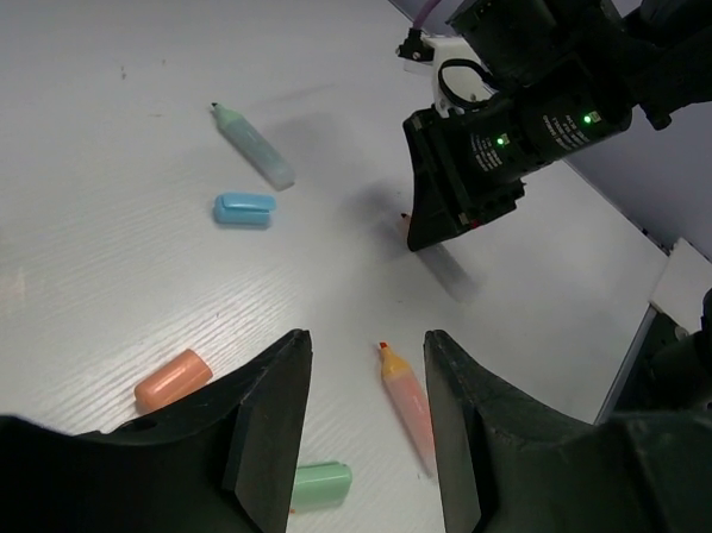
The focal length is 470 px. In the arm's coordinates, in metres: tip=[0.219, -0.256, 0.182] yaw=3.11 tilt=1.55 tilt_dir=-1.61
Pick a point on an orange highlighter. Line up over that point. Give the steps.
Orange highlighter: pixel (406, 393)
Where the gripper would land: (261, 479)
Gap right in the picture ≈ 0.092 m
Gap up in the picture ≈ 0.066 m
Picture right, in the arm's axes = (cos(yaw), sin(yaw)) = (cos(3.11), sin(3.11)) = (-1.000, 0.032)
Picture up, in the arm's axes = (-sin(yaw), cos(yaw)) = (-0.032, -1.000)
Move = gap right × picture right + gap up × picture up = 0.092 × (-1.000, 0.032) + 0.066 × (-0.032, -1.000) = (-0.094, -0.063) m
Goal = tip + move = (0.219, -0.256) + (-0.094, -0.063) = (0.125, -0.319) m
Distance to move = √((-0.094)² + (-0.063)²) = 0.113 m
Lined up before the move (within 0.02 m)? 0.113 ≥ 0.02, so no
